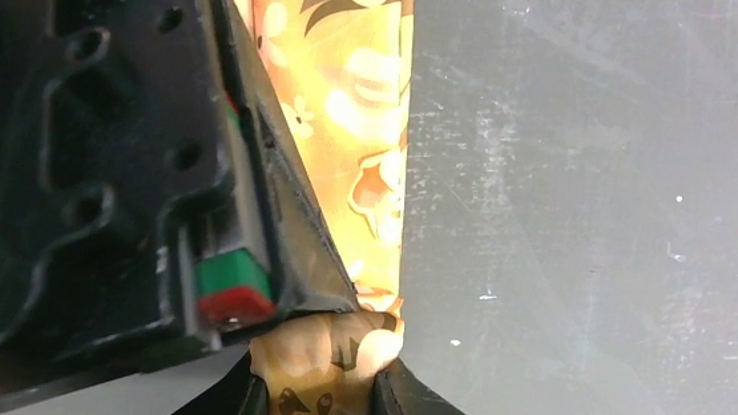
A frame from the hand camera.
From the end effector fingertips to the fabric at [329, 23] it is 8.4 centimeters.
